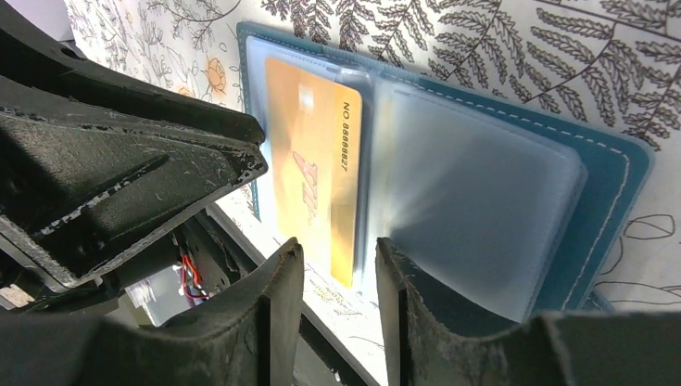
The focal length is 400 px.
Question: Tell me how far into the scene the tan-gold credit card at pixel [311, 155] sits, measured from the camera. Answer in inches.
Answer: 6.2

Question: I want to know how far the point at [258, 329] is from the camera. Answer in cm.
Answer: 7.5

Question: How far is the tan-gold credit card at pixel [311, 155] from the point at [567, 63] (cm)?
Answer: 9.4

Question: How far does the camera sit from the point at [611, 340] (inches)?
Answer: 1.3

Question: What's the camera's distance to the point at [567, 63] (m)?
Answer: 0.088

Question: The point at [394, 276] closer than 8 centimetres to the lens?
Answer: No

